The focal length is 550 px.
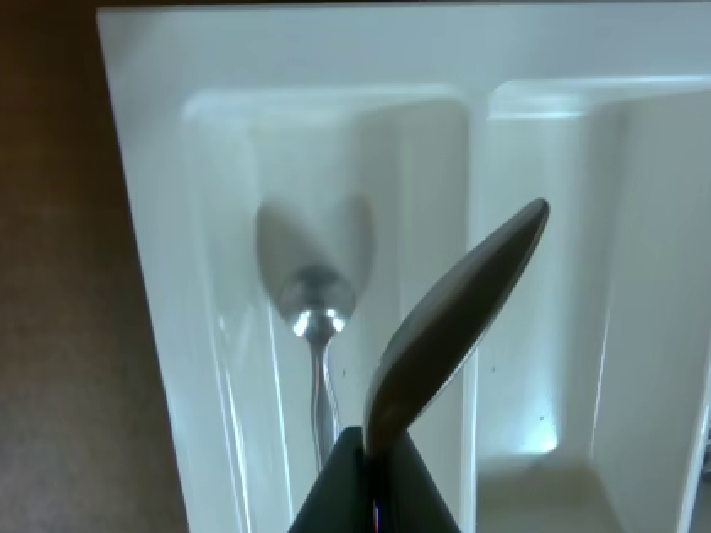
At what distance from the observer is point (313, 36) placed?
139 mm

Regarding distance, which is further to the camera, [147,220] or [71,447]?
[71,447]

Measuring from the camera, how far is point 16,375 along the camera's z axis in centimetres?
21.4

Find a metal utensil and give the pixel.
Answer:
(455, 321)

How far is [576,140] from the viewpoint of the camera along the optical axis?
196 millimetres

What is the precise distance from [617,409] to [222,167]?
18.1cm

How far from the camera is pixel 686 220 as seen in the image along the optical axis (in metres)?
0.175

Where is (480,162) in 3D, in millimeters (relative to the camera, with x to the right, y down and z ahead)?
(35, -29, 153)

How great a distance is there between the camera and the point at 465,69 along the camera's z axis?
0.144 metres

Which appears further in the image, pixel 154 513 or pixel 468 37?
pixel 154 513

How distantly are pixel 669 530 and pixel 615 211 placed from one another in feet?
0.405

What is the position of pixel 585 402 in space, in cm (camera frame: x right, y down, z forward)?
(9.9, 5.8, 23.1)

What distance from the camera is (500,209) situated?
0.663 ft

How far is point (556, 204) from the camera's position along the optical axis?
0.203 m

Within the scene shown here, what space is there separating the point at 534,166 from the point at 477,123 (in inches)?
2.33

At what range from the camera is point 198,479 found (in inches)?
7.11

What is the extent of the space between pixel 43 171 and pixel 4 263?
3.9cm

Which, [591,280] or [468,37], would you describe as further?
[591,280]
